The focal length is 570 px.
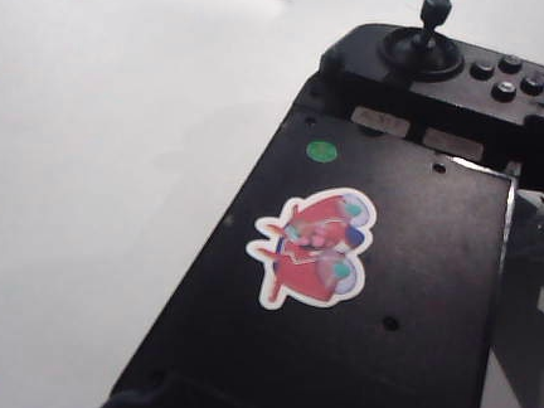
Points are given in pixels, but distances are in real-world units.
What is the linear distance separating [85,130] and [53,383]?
9.5 cm

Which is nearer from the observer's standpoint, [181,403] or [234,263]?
[181,403]

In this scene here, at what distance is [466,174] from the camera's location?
0.195m

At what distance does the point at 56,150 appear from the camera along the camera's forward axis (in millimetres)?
199

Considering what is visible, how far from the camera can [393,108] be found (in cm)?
20.6

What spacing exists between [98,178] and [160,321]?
0.250 ft

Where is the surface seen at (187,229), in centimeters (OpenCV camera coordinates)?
(-2.9, 0.9, 19.1)

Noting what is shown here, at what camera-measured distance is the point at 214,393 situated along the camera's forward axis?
12.7cm

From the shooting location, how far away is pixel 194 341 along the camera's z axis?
135 mm

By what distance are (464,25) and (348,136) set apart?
16.5 centimetres

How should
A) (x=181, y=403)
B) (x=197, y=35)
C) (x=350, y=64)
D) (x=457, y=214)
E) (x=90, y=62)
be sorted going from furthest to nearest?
(x=197, y=35) → (x=90, y=62) → (x=350, y=64) → (x=457, y=214) → (x=181, y=403)

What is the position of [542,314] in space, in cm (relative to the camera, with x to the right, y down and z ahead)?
(9.6, 3.9, 20.6)

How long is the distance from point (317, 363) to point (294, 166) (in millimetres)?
68

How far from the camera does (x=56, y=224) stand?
0.180 meters

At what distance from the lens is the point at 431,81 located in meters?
0.208

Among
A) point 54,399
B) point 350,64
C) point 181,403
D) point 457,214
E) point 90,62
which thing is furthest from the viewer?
point 90,62

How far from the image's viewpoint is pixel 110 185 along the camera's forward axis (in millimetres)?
195

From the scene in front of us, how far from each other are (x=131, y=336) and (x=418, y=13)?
0.241 metres

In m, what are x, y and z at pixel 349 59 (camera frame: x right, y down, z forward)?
(0.028, -0.053, 0.212)

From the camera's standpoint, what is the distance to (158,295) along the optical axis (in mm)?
173

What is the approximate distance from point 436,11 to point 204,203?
106 millimetres

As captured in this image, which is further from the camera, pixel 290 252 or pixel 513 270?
pixel 513 270
